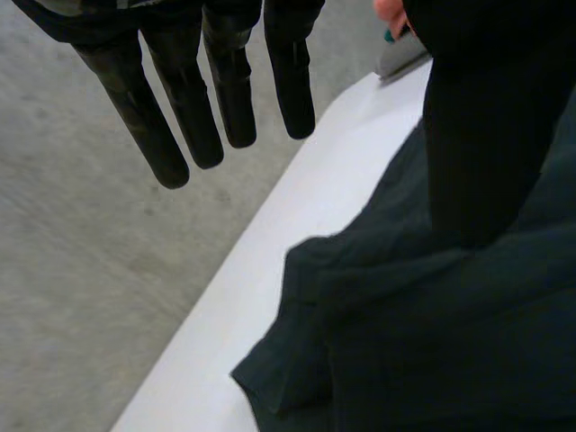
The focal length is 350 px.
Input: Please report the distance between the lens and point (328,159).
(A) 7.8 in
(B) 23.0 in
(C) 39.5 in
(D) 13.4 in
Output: (B)
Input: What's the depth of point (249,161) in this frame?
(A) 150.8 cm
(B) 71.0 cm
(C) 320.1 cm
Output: (B)
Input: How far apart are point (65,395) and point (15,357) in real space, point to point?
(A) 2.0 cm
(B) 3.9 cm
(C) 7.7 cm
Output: (C)
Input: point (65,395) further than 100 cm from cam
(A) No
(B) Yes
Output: (A)
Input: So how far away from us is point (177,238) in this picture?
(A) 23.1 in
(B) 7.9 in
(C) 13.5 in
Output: (A)
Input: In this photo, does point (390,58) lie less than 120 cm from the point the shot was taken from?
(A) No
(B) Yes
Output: (B)
